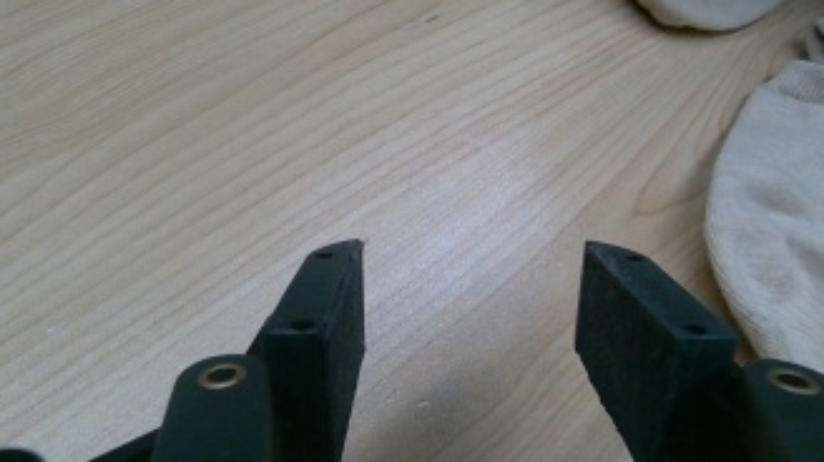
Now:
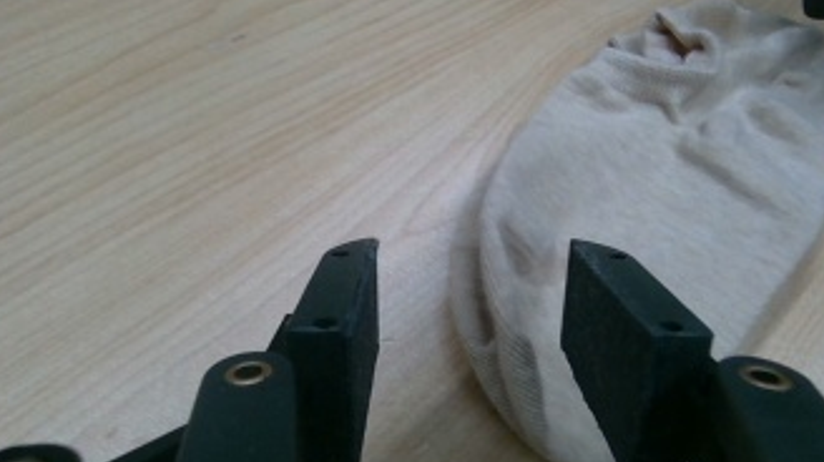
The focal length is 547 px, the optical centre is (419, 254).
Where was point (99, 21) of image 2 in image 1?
[296, 1]
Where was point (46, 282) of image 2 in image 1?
[299, 250]
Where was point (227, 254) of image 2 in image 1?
[466, 229]
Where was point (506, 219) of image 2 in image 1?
[744, 202]
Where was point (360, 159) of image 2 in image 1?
[577, 139]
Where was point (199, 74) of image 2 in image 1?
[402, 53]
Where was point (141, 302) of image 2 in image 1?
[394, 272]
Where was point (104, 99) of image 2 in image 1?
[316, 76]
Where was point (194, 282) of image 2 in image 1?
[440, 255]
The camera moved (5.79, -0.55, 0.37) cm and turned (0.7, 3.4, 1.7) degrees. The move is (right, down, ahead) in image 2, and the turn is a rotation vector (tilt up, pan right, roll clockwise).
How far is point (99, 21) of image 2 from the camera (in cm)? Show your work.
In image 1: (296, 1)
Lens distortion: small
With the camera's turn undone = (296, 1) rotated by (-0.7, -3.4, -1.7) degrees = (255, 9)
Disparity in x = 255 − 99 = 156 px
Pixels from centre = 255 − 419 = -164 px
Depth = (focal length × move right − pixels from centre × move ahead) ÷ disparity = (547 × 5.79 − (-164) × 0.37) ÷ 156 = (3167.13 − (-60.68)) ÷ 156 = 3227.81 ÷ 156 = 20.7 cm
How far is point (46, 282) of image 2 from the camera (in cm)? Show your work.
In image 1: (299, 250)
Lens distortion: small
With the camera's turn undone = (299, 250) rotated by (-0.7, -3.4, -1.7) degrees = (265, 261)
Disparity in x = 265 − 46 = 219 px
Pixels from centre = 265 − 419 = -154 px
Depth = (focal length × move right − pixels from centre × move ahead) ÷ disparity = (547 × 5.79 − (-154) × 0.37) ÷ 219 = (3167.13 − (-56.98)) ÷ 219 = 3224.11 ÷ 219 = 14.7 cm
